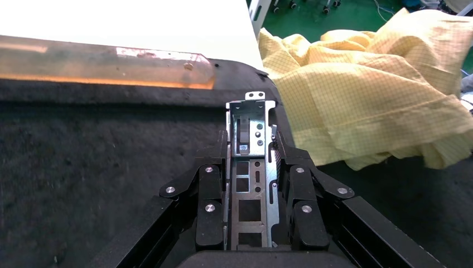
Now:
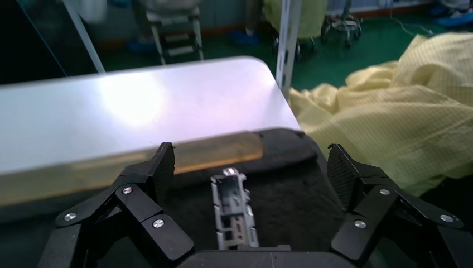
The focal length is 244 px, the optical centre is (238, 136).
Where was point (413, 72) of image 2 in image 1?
[394, 42]
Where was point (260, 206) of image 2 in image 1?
[196, 148]
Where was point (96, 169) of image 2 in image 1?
out of view
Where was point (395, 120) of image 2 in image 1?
[365, 86]
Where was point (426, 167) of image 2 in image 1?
[378, 142]
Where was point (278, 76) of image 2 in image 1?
[252, 6]
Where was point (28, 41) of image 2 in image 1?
out of view
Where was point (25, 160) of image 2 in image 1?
out of view
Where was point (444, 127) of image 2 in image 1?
[408, 105]
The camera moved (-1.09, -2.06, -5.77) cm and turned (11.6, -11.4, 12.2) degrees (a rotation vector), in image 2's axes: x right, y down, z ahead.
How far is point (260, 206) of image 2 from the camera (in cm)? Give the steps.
Match in image 1: (196, 148)
Lens distortion: small
Without the rotation = (196, 148) rotated by (-11.6, 11.4, -12.2) degrees = (253, 202)
Parallax in x = 253 - 260 = -7 px, too small to triangulate
Estimated depth ≈ 25.9 cm
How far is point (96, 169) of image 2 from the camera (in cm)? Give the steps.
Match in image 1: out of view, so can't triangulate
Estimated depth ≈ 28.6 cm
